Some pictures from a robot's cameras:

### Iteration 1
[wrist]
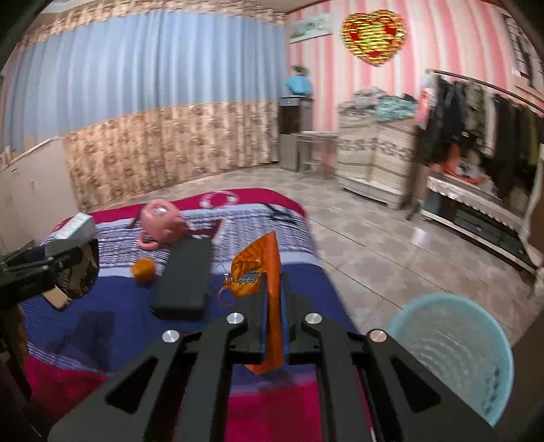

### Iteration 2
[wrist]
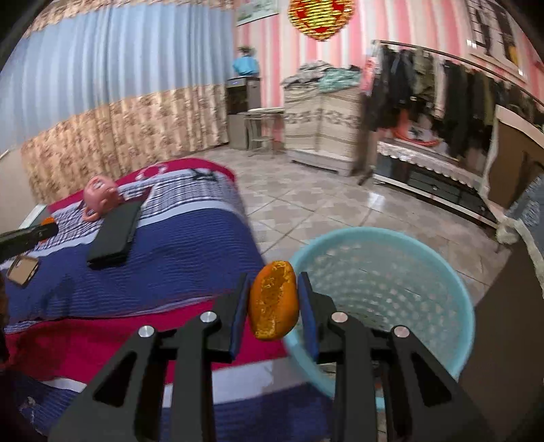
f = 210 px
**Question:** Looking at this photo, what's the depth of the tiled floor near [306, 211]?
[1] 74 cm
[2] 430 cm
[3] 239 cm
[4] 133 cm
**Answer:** 4

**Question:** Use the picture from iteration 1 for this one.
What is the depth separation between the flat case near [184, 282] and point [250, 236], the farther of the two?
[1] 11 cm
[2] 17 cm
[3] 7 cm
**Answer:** 1

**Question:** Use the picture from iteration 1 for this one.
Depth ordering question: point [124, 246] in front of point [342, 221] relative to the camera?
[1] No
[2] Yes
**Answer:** 2

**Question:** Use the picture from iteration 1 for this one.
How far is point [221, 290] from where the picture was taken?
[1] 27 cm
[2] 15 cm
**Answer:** 1

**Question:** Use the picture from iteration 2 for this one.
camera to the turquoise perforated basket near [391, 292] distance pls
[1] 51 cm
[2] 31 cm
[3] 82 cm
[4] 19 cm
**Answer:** 2

